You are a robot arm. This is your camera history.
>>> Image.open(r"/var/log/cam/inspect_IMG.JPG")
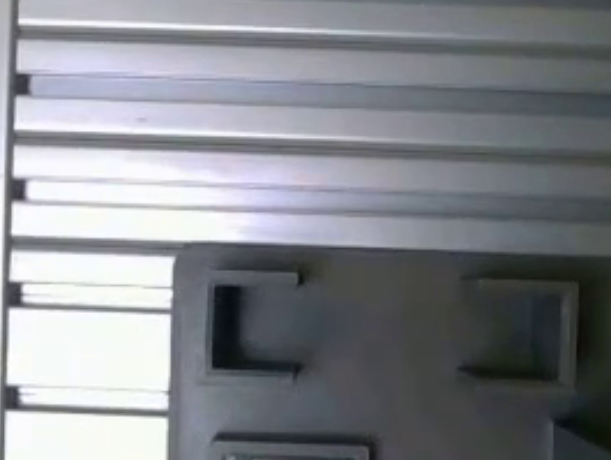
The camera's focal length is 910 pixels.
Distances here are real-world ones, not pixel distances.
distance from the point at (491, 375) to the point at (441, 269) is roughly 4.4 cm
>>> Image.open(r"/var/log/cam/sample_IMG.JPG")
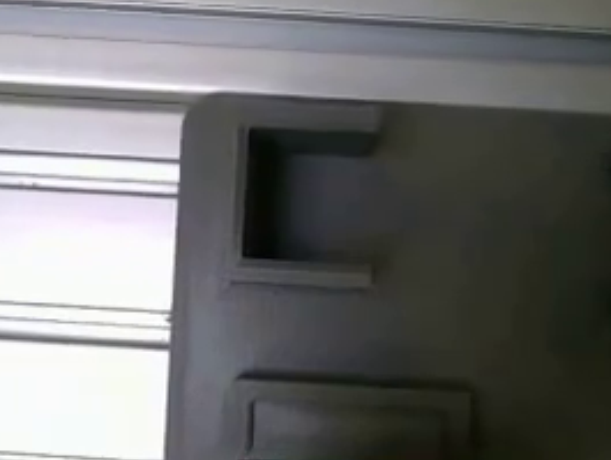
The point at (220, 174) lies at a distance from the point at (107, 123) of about 3.4 cm.
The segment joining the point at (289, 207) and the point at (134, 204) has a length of 4.1 cm.
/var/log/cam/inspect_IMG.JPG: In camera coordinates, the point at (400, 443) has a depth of 33.5 cm.
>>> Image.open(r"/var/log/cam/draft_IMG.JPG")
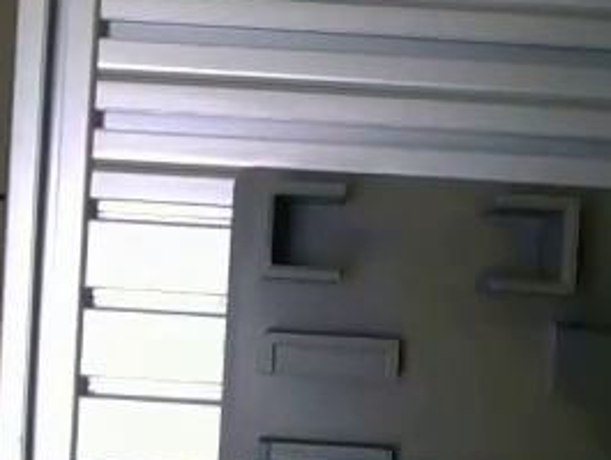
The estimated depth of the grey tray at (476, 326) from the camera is 39.8 cm.
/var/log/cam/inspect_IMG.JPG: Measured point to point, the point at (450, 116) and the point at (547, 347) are 9.4 cm apart.
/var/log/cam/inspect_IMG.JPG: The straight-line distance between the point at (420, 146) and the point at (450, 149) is 1.1 cm.
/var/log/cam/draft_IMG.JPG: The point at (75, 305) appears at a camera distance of 40.4 cm.
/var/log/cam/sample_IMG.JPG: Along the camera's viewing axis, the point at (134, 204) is 23.8 cm out.
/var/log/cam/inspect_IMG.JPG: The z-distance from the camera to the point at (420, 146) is 34.8 cm.
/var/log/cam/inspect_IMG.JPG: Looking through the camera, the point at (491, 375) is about 32.5 cm away.
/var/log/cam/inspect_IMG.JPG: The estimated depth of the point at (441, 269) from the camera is 34.0 cm.
